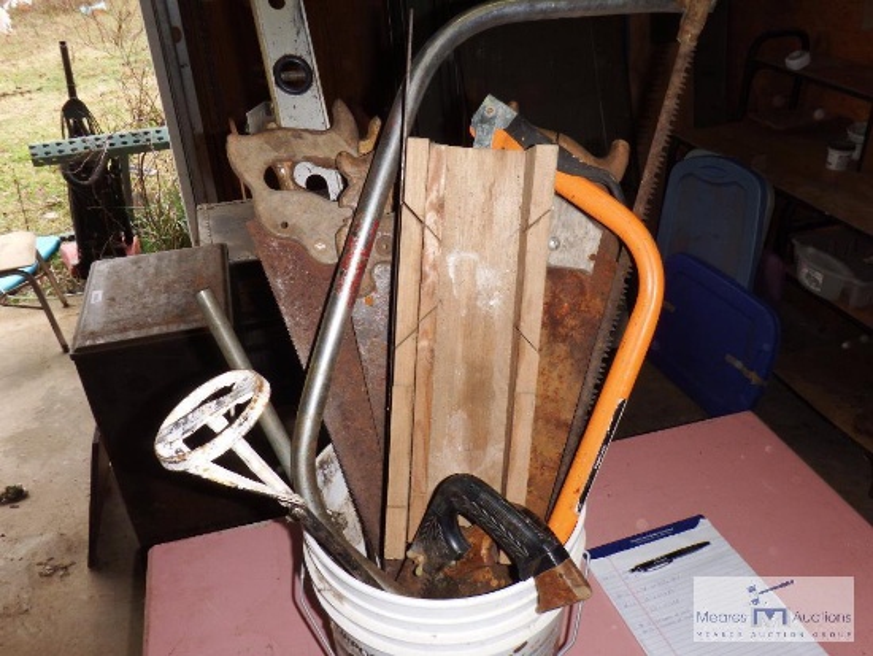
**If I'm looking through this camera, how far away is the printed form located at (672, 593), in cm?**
~122.2cm

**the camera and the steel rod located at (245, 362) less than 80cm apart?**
no

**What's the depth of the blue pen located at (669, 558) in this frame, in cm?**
~126.0cm

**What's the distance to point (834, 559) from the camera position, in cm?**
~124.3cm

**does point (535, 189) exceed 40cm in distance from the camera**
yes

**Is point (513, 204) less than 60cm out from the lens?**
no

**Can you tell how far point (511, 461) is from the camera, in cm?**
~111.7cm

